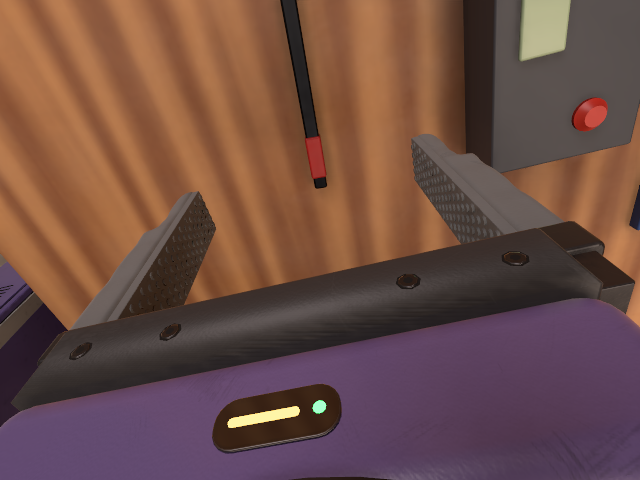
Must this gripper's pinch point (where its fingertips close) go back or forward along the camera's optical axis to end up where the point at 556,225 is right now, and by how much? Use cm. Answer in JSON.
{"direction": "back", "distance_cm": 9.7}

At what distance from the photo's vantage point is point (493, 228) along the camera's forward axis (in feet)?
0.322

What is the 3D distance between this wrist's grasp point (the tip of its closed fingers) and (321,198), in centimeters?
13.8

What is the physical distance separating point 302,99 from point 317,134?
2.9 cm

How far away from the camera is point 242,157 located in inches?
11.72

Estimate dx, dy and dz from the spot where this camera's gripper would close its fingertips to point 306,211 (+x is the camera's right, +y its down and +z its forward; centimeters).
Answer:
(-0.6, 0.2, 14.4)

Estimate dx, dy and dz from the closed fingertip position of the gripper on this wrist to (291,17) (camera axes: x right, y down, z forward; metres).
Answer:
(-0.013, -0.123, 0.054)

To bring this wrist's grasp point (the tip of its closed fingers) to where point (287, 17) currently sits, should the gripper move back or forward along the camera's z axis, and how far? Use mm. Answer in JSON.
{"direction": "forward", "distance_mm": 54}

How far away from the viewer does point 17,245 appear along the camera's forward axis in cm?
33.4

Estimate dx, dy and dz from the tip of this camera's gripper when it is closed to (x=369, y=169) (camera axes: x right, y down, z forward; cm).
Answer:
(5.0, -3.4, 12.4)

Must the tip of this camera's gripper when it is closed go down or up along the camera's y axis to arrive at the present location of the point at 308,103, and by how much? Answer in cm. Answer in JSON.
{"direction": "up", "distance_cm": 7.6}

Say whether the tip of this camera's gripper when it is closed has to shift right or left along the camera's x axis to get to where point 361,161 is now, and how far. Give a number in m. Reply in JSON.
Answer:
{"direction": "right", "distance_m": 0.042}

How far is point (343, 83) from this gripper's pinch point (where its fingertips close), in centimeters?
12.9

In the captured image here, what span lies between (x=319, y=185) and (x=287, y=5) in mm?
131

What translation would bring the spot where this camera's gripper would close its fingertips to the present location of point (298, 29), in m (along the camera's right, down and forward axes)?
(-0.008, -0.117, 0.058)

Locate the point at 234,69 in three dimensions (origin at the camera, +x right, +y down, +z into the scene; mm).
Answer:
(-64, -128, 262)

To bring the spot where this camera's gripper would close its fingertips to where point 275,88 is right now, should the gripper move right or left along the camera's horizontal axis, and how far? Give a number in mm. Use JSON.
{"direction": "left", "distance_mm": 28}

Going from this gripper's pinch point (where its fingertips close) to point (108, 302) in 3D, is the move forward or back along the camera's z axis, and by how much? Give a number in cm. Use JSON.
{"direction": "back", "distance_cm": 7.4}

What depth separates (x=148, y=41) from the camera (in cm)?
25.1
